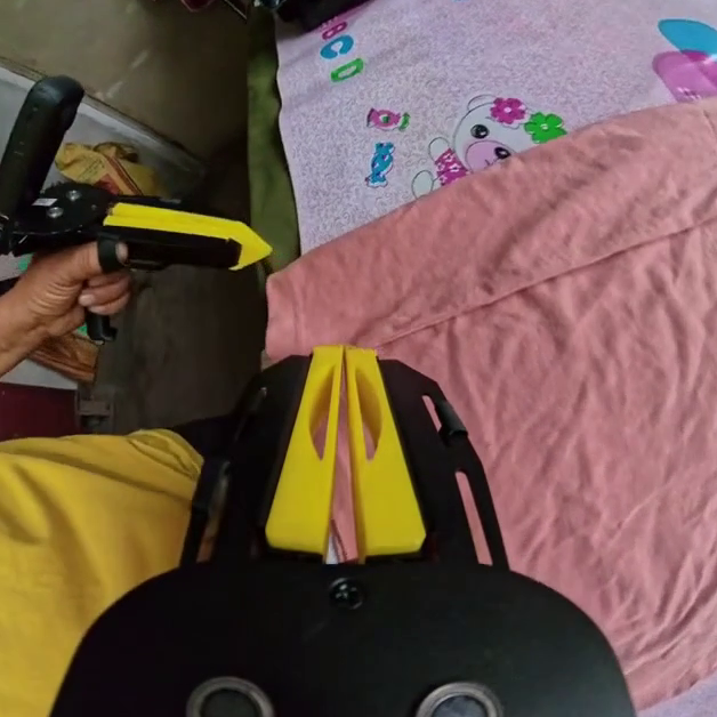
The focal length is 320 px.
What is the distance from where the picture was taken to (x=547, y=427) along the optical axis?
5.91 inches

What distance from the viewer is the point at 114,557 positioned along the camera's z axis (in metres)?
0.132

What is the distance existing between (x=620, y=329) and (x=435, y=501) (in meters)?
0.148

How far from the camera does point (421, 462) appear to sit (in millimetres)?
75

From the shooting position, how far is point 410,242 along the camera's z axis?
0.658ft

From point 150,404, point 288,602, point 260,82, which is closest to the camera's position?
point 288,602

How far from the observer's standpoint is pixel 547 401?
0.151 metres

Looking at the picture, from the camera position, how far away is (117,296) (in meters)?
0.180

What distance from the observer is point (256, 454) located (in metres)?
0.073

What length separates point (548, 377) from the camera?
0.152m

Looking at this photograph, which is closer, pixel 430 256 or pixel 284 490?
pixel 284 490

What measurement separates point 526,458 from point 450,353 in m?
0.072

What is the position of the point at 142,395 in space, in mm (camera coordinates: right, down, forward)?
(-1357, 245, 1731)

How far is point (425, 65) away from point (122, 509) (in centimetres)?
42.4

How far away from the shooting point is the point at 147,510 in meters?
0.174

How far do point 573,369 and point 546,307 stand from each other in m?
0.036

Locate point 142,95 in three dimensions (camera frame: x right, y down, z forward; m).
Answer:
(-0.995, -1.220, 0.960)

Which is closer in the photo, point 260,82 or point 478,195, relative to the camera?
point 478,195

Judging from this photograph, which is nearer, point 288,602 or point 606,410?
point 288,602

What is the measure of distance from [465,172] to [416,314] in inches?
4.35

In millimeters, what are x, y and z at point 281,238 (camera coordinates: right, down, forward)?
(-68, -107, 268)

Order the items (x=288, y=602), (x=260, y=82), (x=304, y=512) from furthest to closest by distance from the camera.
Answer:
(x=260, y=82), (x=304, y=512), (x=288, y=602)
